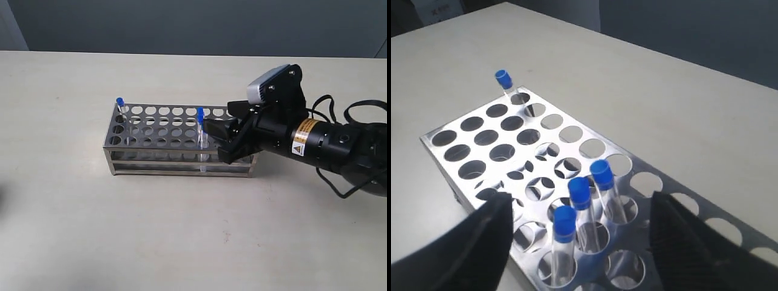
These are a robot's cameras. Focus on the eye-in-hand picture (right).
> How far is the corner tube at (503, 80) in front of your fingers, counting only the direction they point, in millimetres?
170
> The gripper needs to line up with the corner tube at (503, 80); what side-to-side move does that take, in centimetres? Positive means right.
-7.1
